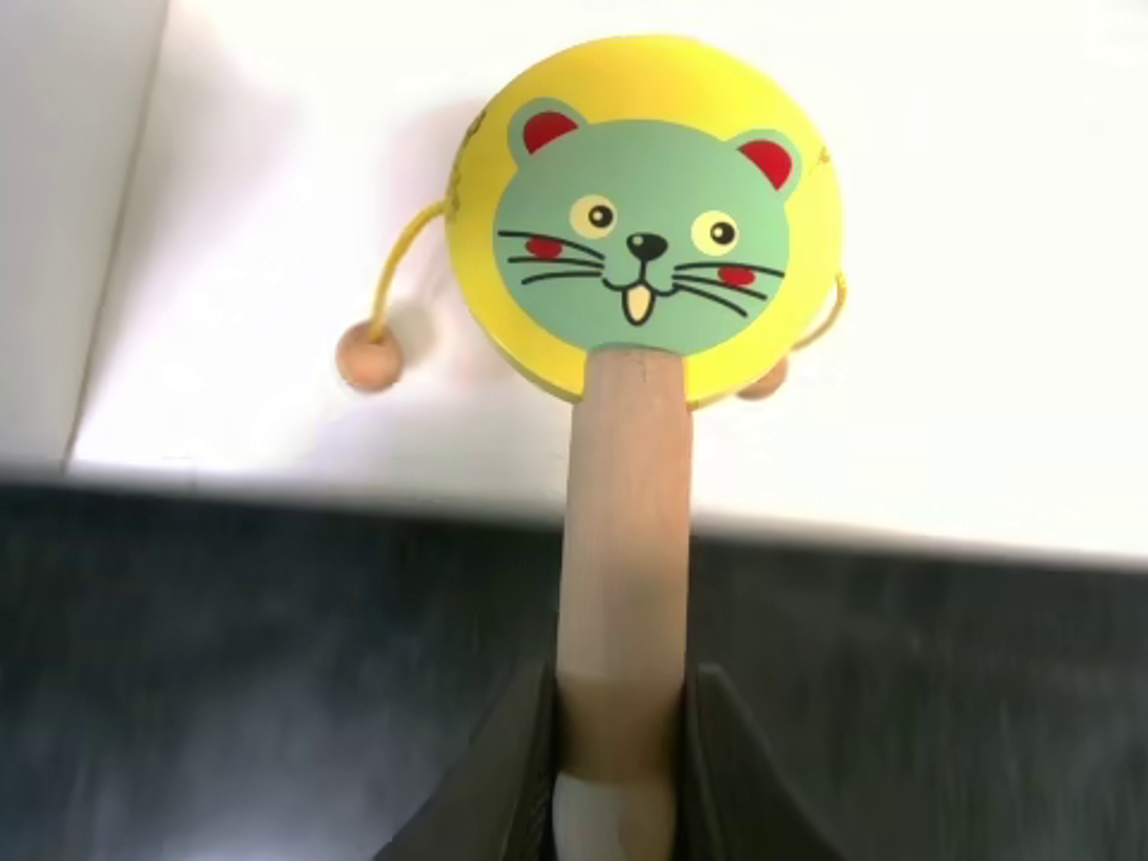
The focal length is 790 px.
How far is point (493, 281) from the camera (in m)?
0.107
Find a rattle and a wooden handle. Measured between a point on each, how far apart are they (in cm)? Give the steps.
Rattle: pixel (639, 206), depth ≈ 10.8 cm
Wooden handle: pixel (630, 446), depth ≈ 9.9 cm
Offset across the image ≈ 3.3 cm
Depth offset = 10.8 - 9.9 = 0.9 cm
Straight-line distance = √(offset across the image² + depth offset²) = √(3.3² + 0.9²) = 3.4 cm
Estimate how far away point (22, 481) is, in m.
0.208
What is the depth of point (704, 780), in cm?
7.2
